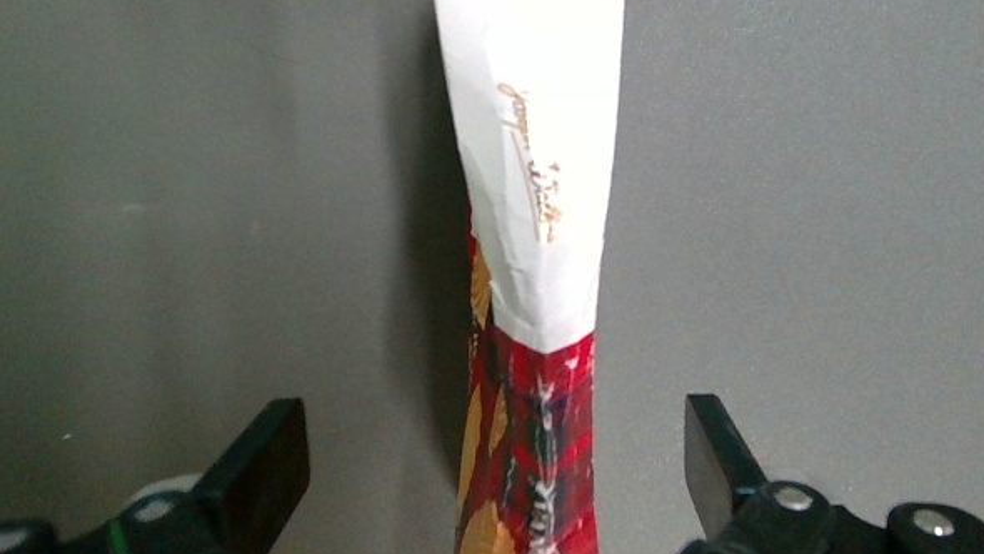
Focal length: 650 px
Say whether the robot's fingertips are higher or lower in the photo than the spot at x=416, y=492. higher
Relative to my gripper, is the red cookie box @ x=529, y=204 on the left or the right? right
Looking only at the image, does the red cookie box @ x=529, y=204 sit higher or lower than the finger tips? higher
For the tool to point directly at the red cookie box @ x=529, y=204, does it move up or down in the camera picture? up
